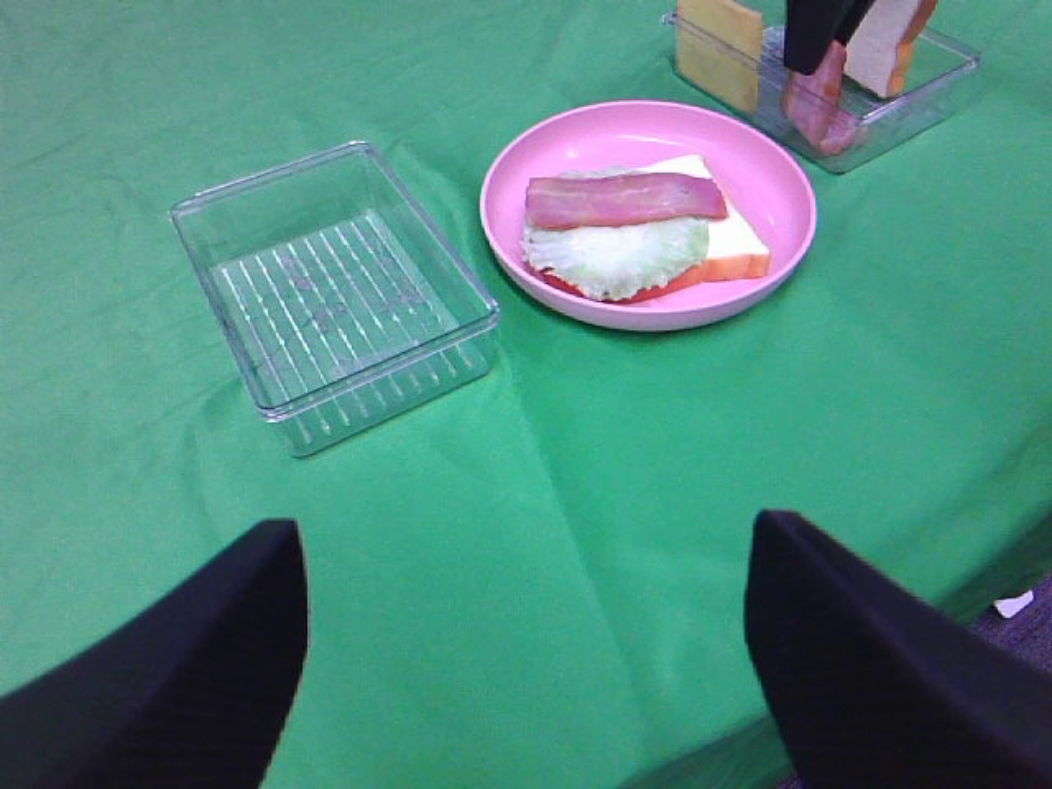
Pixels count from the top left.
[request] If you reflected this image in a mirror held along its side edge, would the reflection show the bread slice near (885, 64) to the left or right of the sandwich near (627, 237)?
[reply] Left.
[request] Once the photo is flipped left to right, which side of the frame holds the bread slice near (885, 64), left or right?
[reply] Left.
